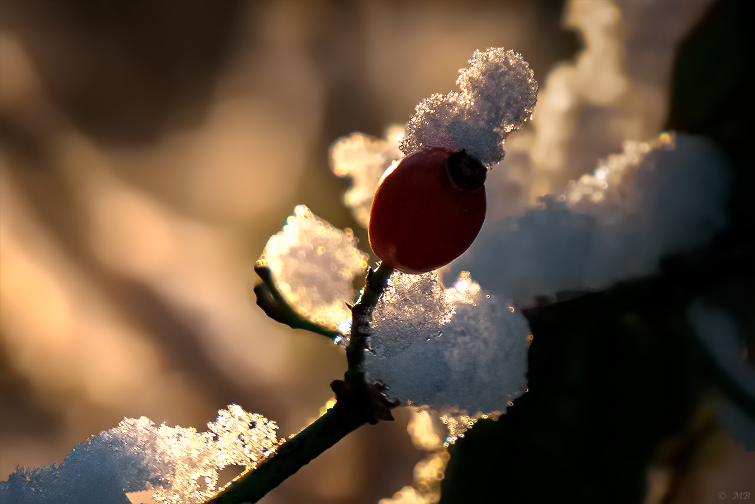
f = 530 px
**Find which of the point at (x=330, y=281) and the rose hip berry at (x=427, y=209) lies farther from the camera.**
the point at (x=330, y=281)

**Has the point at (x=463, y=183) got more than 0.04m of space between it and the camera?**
yes

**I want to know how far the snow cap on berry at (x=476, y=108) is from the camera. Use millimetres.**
60mm

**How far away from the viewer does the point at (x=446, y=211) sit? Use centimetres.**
6.1cm

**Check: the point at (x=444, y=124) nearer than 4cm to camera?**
no

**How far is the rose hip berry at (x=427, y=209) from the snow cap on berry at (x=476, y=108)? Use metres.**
0.013m

